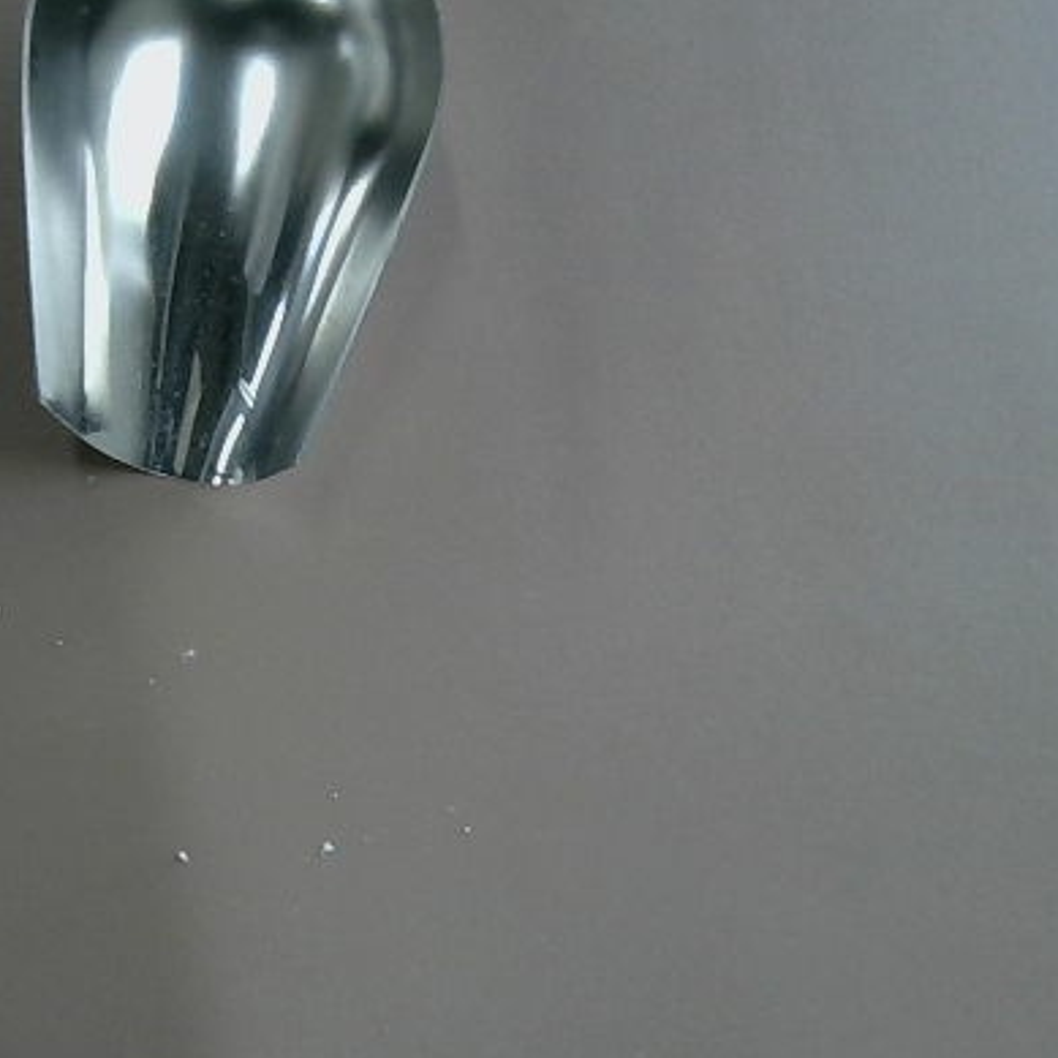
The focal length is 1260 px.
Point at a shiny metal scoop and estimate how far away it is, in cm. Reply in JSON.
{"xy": [232, 88], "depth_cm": 30.5}
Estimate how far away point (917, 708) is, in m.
0.337
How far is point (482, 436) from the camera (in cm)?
33.3
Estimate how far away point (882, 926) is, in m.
0.342
